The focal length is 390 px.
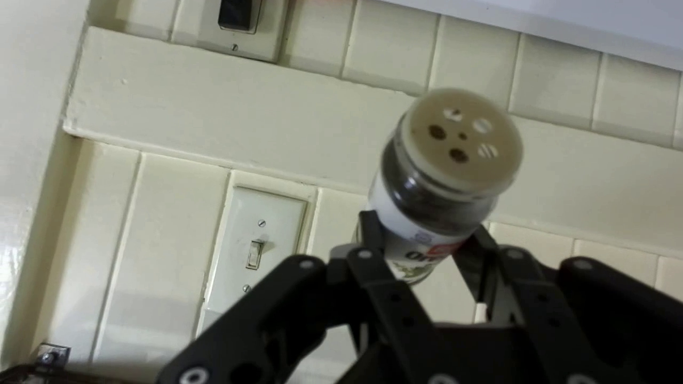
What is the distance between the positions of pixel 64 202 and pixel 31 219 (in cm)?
2.6

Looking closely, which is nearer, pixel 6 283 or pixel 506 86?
pixel 6 283

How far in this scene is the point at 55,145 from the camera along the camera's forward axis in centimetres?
31.9

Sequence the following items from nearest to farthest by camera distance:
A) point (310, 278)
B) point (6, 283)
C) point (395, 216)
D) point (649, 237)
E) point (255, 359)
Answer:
point (255, 359)
point (310, 278)
point (395, 216)
point (6, 283)
point (649, 237)

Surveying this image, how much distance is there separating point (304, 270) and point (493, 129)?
0.241 ft

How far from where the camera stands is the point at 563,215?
35.1 centimetres

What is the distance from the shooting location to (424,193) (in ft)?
0.405

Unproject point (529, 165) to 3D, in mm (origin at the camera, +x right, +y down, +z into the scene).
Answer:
(166, -25, 353)

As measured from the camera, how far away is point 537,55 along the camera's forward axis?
1.238 feet

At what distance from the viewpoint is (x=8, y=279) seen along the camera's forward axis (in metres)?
0.307

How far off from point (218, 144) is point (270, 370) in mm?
274

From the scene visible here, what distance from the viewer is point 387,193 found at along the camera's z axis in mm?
138

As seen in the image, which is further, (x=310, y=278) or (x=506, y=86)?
(x=506, y=86)

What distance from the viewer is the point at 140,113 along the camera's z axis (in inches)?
12.88

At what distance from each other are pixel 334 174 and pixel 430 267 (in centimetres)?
18.7

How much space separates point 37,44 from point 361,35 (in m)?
0.277

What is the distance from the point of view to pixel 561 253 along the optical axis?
359mm

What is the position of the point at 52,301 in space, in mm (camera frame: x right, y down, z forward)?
(-241, 89, 323)

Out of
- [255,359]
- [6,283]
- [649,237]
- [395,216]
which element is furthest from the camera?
[649,237]

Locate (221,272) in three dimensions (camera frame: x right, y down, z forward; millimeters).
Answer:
(-105, 68, 333)

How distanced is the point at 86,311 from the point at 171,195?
116mm

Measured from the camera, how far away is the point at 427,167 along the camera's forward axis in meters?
0.117

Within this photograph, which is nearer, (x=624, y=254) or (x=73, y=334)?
(x=73, y=334)
